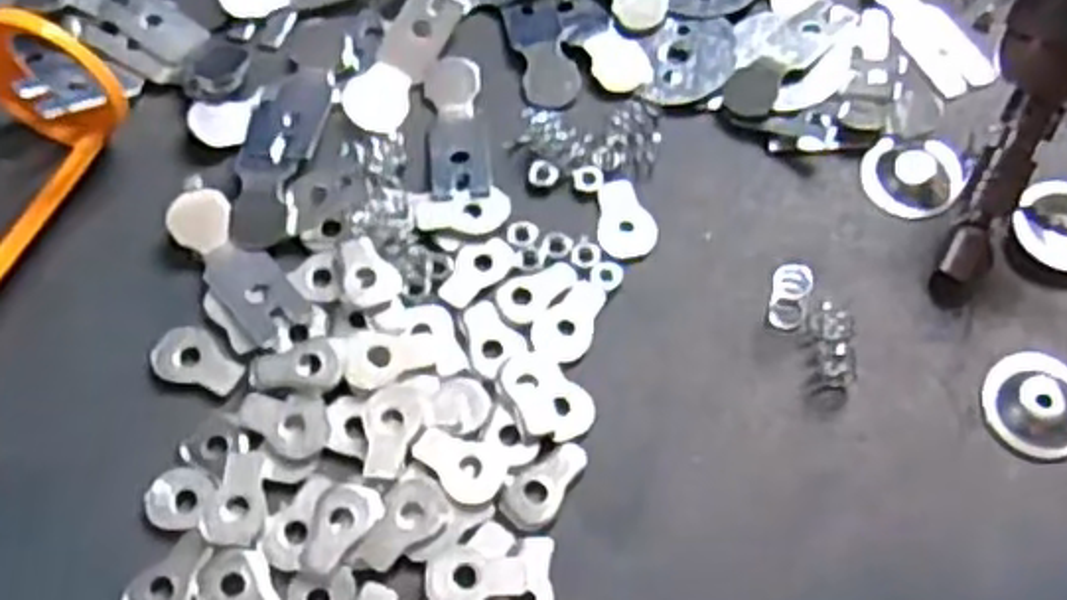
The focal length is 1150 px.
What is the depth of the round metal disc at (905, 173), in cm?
41.1
